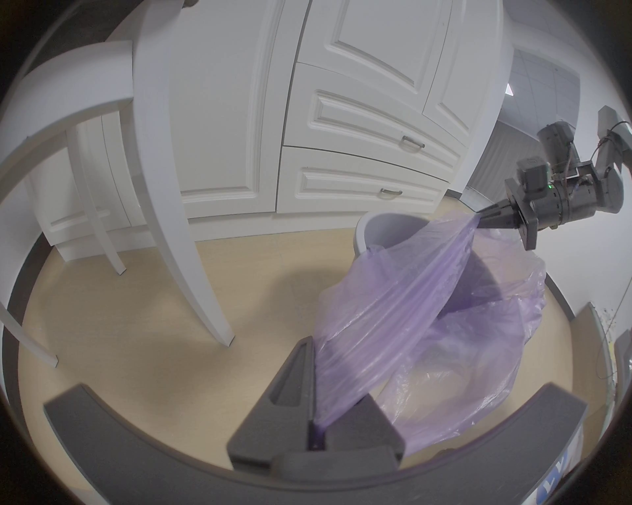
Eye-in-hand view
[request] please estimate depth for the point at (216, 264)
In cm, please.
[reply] 39.3 cm.
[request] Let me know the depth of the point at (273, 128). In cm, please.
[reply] 30.4 cm.
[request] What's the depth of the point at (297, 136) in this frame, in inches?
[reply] 13.2 in.
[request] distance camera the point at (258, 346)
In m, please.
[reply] 0.282 m.
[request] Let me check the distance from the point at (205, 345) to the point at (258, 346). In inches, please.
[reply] 3.9 in.
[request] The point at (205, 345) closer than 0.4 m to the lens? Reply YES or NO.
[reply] YES.
